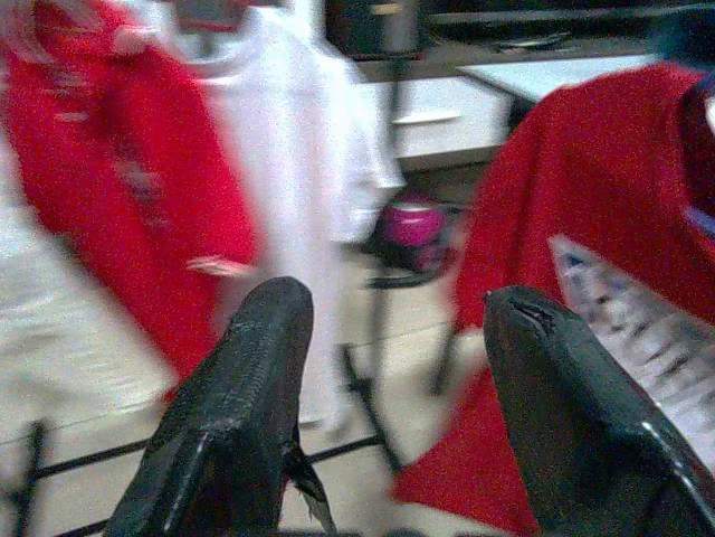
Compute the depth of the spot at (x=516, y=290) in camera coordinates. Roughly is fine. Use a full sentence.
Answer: Measured from the camera, the spot at (x=516, y=290) is 0.09 m away.
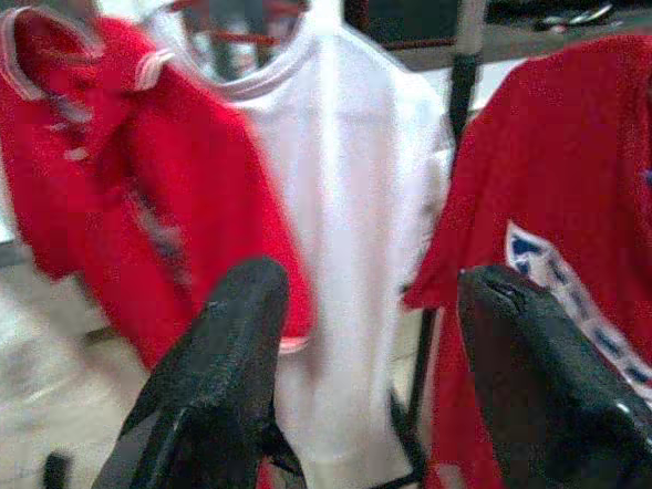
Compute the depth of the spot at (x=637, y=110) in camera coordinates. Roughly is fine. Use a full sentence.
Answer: Measured from the camera, the spot at (x=637, y=110) is 0.26 m away.
